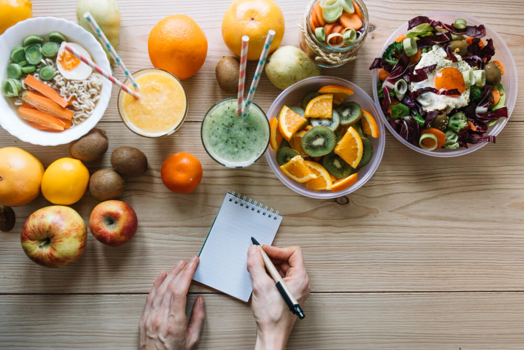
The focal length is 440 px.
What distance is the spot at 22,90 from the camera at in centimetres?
Close to 64.9 cm.

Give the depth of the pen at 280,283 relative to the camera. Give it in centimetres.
Estimated at 63.3 cm.

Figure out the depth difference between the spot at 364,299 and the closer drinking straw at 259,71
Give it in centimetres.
Close to 19.4 cm.

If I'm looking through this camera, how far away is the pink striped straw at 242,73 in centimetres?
Roughly 54.5 cm.

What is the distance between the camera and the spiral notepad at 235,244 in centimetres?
70.0 cm or so.

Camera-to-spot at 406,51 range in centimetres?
Its depth is about 64.1 cm.

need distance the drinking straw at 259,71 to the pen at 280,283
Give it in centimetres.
30.3 cm

